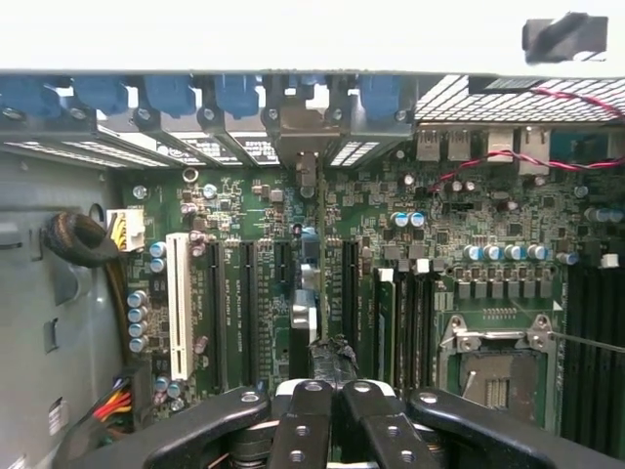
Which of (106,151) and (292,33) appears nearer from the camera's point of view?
(292,33)

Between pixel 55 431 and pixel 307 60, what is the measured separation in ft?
0.650

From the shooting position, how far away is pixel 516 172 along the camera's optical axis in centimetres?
20.9

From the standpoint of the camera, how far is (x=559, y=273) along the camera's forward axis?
240mm

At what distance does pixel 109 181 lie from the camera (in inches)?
8.83

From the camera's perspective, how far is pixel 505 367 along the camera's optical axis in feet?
0.797

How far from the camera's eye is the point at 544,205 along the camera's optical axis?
237 millimetres

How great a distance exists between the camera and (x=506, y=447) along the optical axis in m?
0.082

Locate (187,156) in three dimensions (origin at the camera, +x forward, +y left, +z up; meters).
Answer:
(0.198, 0.064, 0.042)

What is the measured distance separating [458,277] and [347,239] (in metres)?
0.074

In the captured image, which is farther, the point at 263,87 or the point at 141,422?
the point at 141,422

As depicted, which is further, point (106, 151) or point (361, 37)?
point (106, 151)

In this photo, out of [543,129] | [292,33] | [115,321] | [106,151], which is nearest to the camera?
[292,33]

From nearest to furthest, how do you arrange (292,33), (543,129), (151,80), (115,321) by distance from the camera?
(292,33), (151,80), (543,129), (115,321)

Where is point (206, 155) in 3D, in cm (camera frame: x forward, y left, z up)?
(19.1, 5.2, 4.1)

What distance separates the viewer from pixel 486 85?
0.099 metres

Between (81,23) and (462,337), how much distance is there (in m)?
0.238

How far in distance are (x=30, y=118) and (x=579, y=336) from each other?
0.999ft

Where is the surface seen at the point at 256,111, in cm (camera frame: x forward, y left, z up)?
(11.8, 1.7, 3.9)

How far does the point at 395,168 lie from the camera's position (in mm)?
231

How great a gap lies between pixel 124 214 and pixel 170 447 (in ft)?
0.526

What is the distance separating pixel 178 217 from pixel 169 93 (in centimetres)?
13.2

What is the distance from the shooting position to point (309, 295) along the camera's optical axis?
0.593 feet
